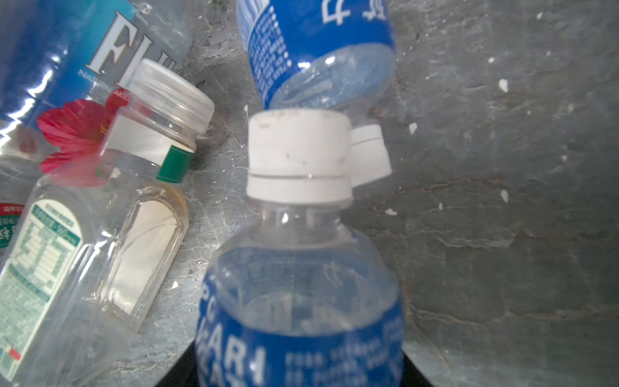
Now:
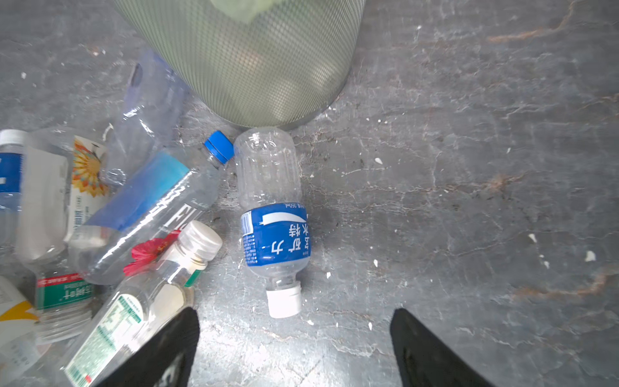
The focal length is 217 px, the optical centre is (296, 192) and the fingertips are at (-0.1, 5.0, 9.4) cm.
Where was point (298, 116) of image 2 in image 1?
out of view
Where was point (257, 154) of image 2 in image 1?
out of view
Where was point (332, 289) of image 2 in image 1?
[423, 149]
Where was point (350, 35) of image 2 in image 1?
out of view
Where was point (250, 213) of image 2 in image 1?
out of view
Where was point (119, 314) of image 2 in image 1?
[38, 237]
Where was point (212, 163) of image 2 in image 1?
out of view
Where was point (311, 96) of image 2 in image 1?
out of view
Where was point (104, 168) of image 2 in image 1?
out of view
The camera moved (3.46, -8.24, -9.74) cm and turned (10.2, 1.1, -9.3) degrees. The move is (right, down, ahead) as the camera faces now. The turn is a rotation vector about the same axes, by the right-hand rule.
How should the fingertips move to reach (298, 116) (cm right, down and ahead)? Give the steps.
In image 1: out of view, so can't triangulate
Depth by eye ≈ 24.7 cm
Right of the camera ≈ 0.2 cm
Down from the camera ≈ -8.1 cm
From the fingertips = (right, down, depth) − fingertips = (0.2, -8.1, 24.7) − (-0.1, 5.0, 9.4) = (0.3, -13.1, 15.3) cm
Would closing now pinch that exact spot? no
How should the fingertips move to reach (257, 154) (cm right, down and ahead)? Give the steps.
In image 1: out of view, so can't triangulate
Depth by eye ≈ 20.5 cm
Right of the camera ≈ -3.6 cm
Down from the camera ≈ -3.4 cm
From the fingertips = (right, down, depth) − fingertips = (-3.6, -3.4, 20.5) − (-0.1, 5.0, 9.4) = (-3.5, -8.4, 11.1) cm
Would closing now pinch that exact spot? no
